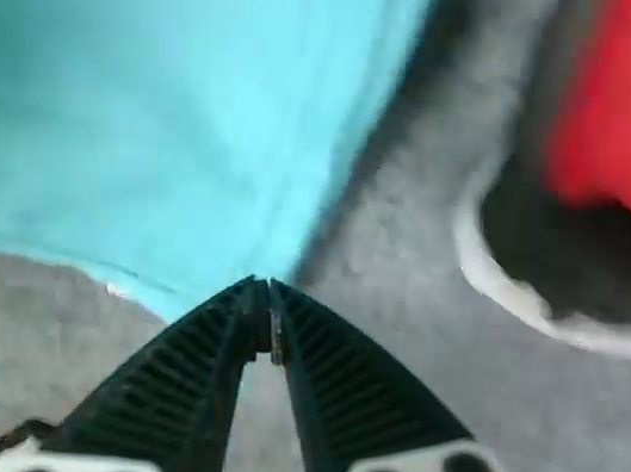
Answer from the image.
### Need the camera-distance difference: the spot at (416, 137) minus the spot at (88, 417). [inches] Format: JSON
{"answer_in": 3}

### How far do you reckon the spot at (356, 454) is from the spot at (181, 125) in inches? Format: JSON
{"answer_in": 4}

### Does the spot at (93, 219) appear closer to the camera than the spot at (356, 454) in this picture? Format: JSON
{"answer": false}

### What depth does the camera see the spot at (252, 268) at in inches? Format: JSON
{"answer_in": 7}

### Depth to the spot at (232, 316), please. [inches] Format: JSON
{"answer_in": 5}

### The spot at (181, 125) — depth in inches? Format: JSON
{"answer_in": 6}

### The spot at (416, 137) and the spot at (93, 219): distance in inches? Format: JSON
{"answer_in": 4}

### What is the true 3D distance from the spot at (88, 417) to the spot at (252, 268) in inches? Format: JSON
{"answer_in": 4}

